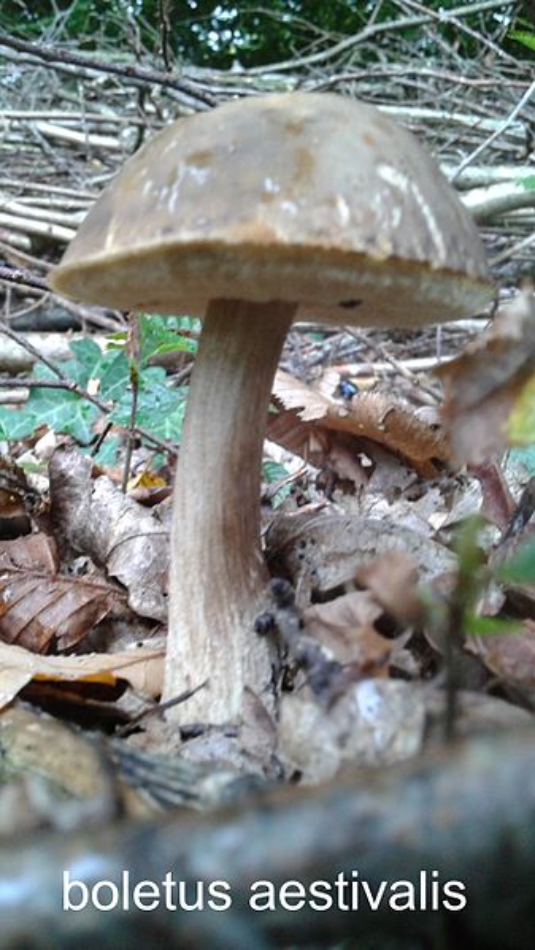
[INFO] width of the mushroom stem at 224,516: 2.1 cm
[INFO] the boletus aestivalis mushroom at 246,279 aperture needed: 9.6 cm
[INFO] max dimension of the mushroom stem at 224,516: 10.5 cm
[INFO] direct distance the dry brown leaf at 346,549–the boletus aestivalis mushroom at 246,279: 8.8 cm
[INFO] the boletus aestivalis mushroom at 246,279 measured length: 13.9 cm
[INFO] depth at the mushroom stem at 224,516: 33.3 cm
